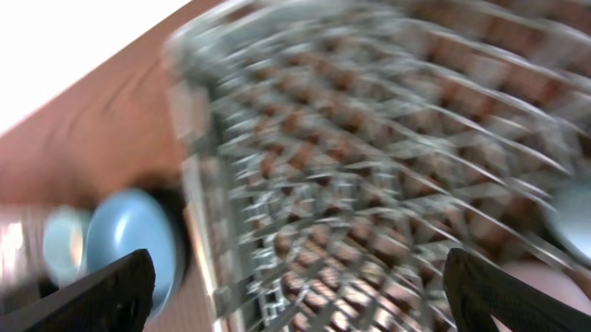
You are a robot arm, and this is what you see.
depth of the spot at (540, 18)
29.3 centimetres
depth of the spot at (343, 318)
37.0 centimetres
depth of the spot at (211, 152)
39.2 centimetres
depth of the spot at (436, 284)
32.1 centimetres
